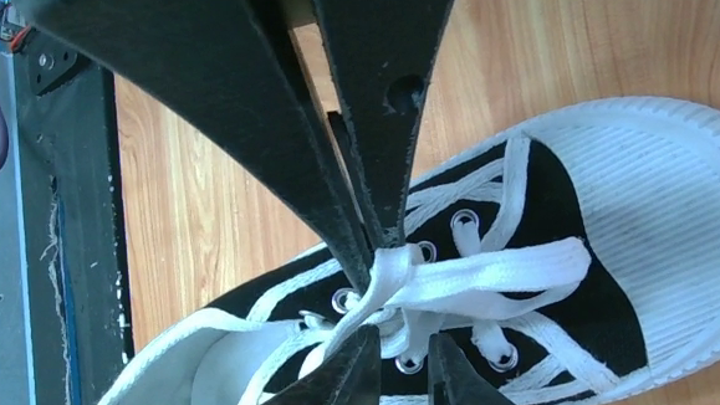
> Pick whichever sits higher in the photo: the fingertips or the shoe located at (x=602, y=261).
the shoe located at (x=602, y=261)
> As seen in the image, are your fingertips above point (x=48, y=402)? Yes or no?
yes
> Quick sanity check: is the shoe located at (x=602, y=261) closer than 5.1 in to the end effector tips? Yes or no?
yes
